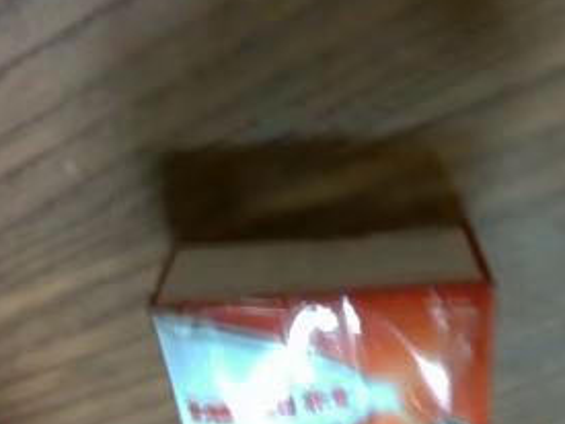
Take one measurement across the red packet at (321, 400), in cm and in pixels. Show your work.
Actual size ≈ 6.7 cm
Opposite edges: (179, 406), (487, 395)
Size in the image = √((487 - 179)² + (406 - 395)²) = 308 px
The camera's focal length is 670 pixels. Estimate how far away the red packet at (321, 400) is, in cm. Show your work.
Distance from the camera = focal length × actual size / size in the image = 670 × 6.7 / 308 = 14.6 cm
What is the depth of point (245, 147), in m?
0.15
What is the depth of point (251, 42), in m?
0.13
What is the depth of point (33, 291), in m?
0.16
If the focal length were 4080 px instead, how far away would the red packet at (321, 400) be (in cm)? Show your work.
Distance from the camera = focal length × actual size / size in the image = 4080 × 6.7 / 308 = 88.8 cm
